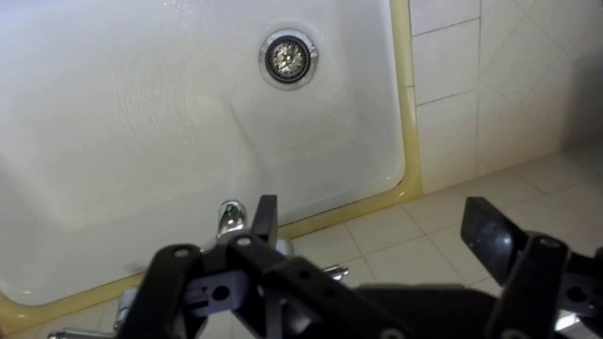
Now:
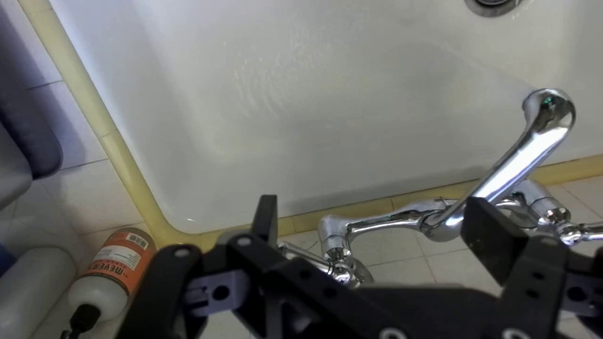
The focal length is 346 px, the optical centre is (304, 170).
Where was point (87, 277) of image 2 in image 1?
out of view
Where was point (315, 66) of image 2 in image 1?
[147, 137]
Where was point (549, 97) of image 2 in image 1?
[230, 206]
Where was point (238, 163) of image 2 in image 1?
[88, 227]
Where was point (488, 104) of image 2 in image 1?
[304, 155]
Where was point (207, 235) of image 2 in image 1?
[51, 304]
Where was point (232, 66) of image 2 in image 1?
[66, 144]
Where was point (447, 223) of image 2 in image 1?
hidden
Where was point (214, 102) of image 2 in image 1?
[54, 176]
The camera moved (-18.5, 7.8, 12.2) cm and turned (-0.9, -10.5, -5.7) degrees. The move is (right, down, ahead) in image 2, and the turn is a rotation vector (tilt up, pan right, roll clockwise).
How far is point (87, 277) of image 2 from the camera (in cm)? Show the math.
Same point in image 1: out of view, so can't triangulate
Depth by eye ≈ 42.6 cm
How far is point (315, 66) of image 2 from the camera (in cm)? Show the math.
Same point in image 1: (147, 137)
Lens distortion: small
Corrected for the turn = (147, 137) rotated by (0.9, 10.5, 5.7) degrees = (222, 122)
Disparity in x = 222 - 315 = -93 px
Pixels from centre = 222 - 304 = -82 px
Depth = (focal length × move right - pixels from centre × move ahead) / disparity = (346 × (-18.5) - (-82) × 12.2) / (-93) = (-6401 - (-1000.4)) / (-93) = -5400.6 / (-93) = 58.1 cm
